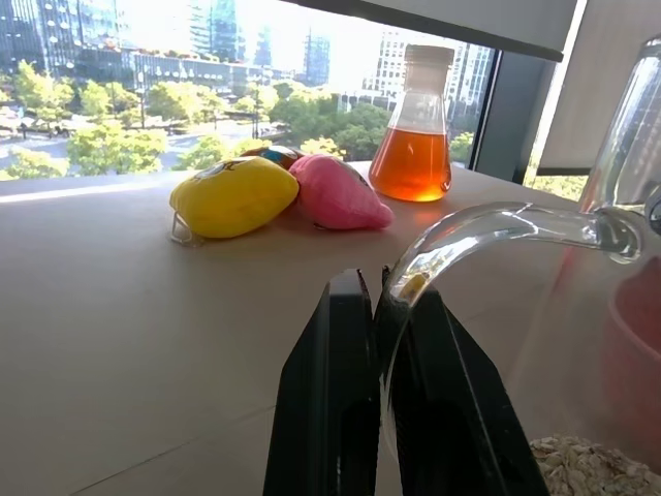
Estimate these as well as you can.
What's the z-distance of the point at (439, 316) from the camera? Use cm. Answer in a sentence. The point at (439, 316) lies at roughly 7.4 cm from the camera.
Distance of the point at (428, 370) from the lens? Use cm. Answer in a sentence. The photo places the point at (428, 370) at a depth of 6.5 cm.
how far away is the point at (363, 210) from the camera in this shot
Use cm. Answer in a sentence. The depth of the point at (363, 210) is 35.1 cm.
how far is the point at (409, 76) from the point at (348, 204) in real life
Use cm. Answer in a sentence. The straight-line distance between the point at (348, 204) and the point at (409, 76) is 18.6 cm.
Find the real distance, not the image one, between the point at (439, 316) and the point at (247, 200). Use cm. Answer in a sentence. In the real scene, the point at (439, 316) and the point at (247, 200) are separated by 25.6 cm, point to point.
